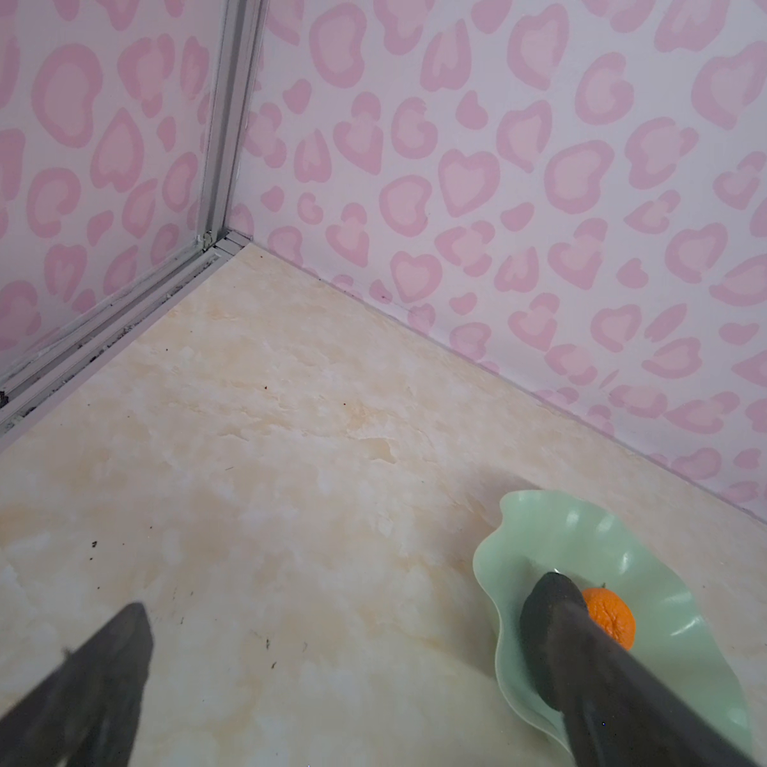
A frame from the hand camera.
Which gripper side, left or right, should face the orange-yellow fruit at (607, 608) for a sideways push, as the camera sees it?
Right
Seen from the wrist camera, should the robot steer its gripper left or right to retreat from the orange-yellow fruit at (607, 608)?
Left
